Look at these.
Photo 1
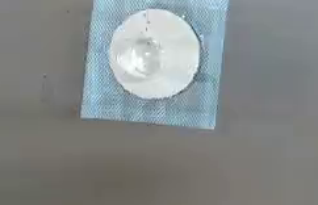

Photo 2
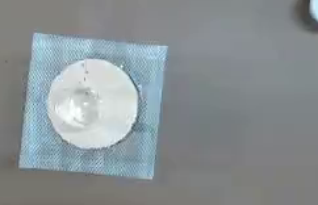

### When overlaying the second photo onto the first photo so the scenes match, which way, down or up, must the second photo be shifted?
Up

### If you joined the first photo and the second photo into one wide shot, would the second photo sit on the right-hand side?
Yes

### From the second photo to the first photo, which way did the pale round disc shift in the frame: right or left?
Right

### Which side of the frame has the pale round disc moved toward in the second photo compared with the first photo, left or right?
Left

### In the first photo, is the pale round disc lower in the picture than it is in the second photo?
No

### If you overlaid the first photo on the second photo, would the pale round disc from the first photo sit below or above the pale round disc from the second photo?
Above

